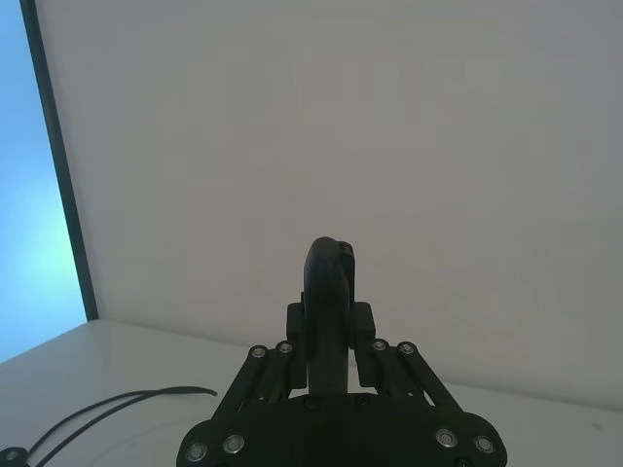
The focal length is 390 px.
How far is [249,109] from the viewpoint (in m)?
0.537

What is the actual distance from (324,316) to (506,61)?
1.290 ft

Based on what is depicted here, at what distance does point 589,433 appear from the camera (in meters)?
0.418

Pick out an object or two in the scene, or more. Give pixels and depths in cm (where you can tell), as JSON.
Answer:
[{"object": "thin black cable", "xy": [109, 413]}, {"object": "pale table", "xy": [147, 360], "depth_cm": 61.6}, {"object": "plain light wall", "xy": [342, 126], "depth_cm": 49.5}]

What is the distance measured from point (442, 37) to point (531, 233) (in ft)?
0.804

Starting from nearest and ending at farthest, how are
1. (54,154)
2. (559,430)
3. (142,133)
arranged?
(559,430) < (142,133) < (54,154)

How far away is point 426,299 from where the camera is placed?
0.513 meters

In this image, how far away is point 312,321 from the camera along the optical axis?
6.03 inches

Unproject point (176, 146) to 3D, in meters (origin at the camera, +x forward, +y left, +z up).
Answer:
(0.601, 0.212, 0.136)

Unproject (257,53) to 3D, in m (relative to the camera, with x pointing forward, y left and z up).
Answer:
(0.511, 0.073, 0.239)

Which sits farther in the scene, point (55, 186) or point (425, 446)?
point (55, 186)

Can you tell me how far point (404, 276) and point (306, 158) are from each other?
20.9 centimetres

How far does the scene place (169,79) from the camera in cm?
57.4

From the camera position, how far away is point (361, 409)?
0.353 feet

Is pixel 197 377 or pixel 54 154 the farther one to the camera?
pixel 54 154

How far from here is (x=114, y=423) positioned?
18.81 inches

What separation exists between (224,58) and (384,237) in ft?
1.087

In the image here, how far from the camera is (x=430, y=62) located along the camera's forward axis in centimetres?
43.6
